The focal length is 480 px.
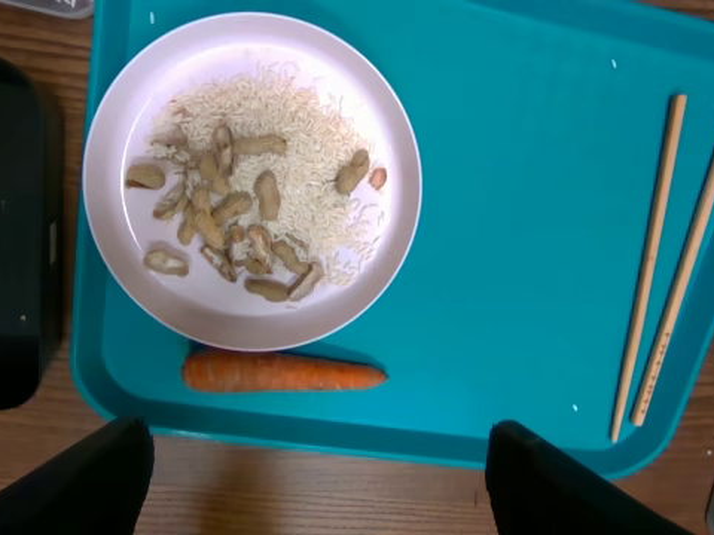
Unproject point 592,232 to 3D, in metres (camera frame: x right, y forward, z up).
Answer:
(0.154, 0.327, 0.023)

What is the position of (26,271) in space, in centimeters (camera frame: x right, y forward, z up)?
(-19.7, 27.2, -0.2)

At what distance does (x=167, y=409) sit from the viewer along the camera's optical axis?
309 mm

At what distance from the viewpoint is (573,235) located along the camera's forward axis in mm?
326

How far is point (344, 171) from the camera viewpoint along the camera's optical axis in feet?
0.914

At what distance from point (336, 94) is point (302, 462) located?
0.805 ft

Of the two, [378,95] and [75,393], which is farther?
[75,393]

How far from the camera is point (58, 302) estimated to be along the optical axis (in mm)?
280

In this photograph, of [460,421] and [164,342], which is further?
[460,421]

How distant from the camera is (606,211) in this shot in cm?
32.5

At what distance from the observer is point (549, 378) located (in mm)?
350

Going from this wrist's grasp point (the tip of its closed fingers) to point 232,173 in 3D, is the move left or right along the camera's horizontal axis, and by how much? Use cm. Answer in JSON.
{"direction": "left", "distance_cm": 6.1}

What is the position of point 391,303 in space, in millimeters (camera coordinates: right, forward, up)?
(22, 318, -24)

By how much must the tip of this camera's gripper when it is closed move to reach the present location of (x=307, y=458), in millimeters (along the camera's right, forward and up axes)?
(-27, 242, -100)

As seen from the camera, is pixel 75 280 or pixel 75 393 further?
pixel 75 393

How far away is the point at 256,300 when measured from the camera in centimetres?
29.5

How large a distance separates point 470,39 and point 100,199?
0.229 m

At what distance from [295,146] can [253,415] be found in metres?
0.180

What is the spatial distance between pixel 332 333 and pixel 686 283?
9.57 inches

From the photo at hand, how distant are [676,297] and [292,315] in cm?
26.2

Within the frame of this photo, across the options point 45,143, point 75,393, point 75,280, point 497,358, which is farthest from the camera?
point 497,358

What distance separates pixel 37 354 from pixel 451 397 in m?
0.262

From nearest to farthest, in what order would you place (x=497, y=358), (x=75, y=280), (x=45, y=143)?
(x=45, y=143) < (x=75, y=280) < (x=497, y=358)

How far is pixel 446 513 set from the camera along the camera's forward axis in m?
0.368

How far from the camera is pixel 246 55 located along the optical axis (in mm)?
258

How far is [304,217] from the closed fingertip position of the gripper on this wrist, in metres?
0.198

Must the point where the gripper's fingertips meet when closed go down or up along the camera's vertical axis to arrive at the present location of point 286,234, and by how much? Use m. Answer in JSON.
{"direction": "up", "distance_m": 0.053}
